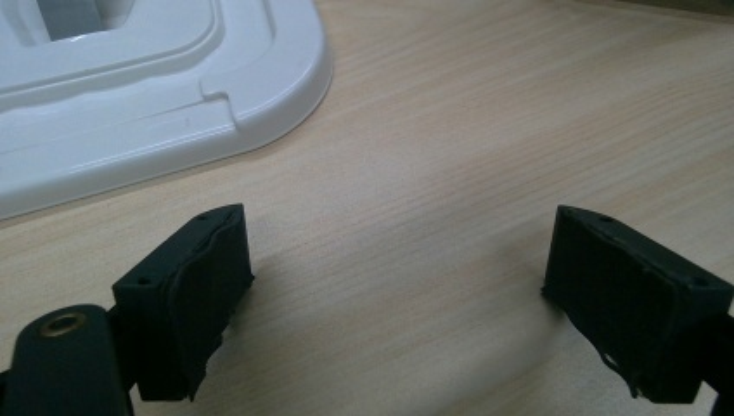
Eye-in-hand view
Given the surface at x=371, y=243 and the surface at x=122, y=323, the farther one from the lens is the surface at x=371, y=243.
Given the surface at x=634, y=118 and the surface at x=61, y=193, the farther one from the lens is the surface at x=634, y=118.
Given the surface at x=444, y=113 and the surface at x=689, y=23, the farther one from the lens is the surface at x=689, y=23.
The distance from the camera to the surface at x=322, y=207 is 0.12 m.
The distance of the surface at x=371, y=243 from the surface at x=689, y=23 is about 0.17 m.
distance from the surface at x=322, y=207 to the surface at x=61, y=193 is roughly 0.08 m
